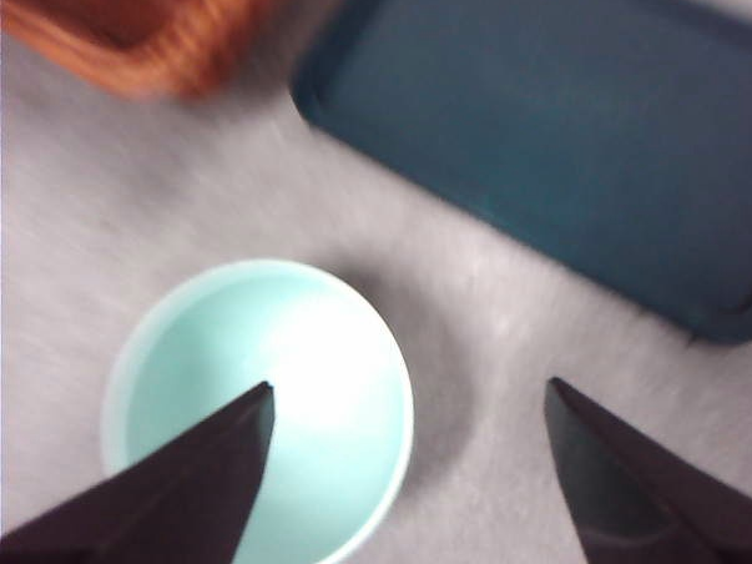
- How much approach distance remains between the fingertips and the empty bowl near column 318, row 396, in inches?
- 4.9 inches
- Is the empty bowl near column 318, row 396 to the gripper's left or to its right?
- Left
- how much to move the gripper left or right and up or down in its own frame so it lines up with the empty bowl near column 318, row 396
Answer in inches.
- Left: 1.7 inches and down: 3.4 inches
